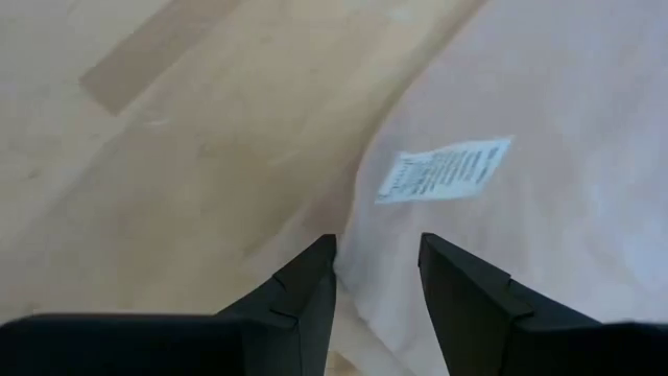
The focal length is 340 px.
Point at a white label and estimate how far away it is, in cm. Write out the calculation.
Position in the image: (444, 172)
Edge pixels: (440, 148), (448, 200)
Size in the image = sqrt((448 - 440)^2 + (200 - 148)^2) = 53 px
True size ≈ 2.1 cm
Depth = focal length * true size / size in the image = 340 * 2.1 / 53 = 13.5 cm
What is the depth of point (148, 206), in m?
0.11
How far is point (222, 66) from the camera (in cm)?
11.5
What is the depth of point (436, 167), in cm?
13.8
